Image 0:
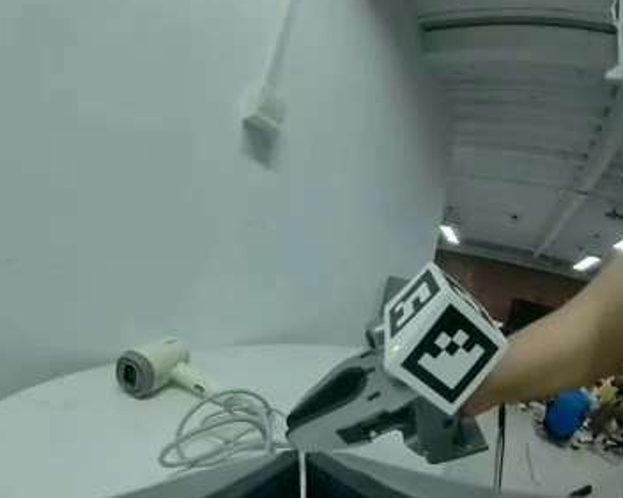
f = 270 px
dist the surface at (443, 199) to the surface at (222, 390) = 2.33 m
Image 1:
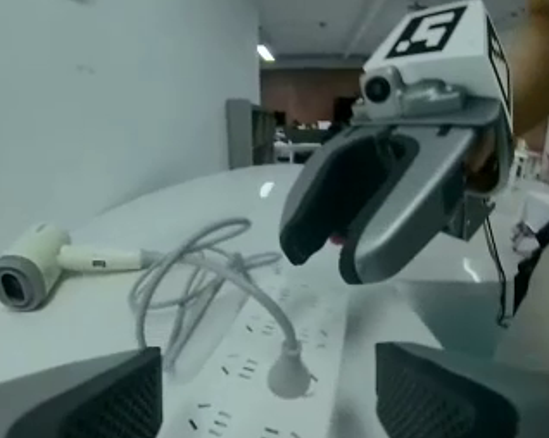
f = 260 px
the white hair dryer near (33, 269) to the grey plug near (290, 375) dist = 0.29 m
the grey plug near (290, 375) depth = 0.14 m
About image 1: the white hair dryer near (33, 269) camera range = 0.22 m
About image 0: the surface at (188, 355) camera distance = 0.41 m
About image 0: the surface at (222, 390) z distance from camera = 0.35 m
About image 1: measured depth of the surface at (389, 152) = 0.15 m
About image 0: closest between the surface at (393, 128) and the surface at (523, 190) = the surface at (393, 128)
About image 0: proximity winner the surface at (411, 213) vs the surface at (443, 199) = the surface at (411, 213)
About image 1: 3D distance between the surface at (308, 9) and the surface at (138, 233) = 4.34 m
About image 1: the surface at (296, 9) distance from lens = 3.31 m
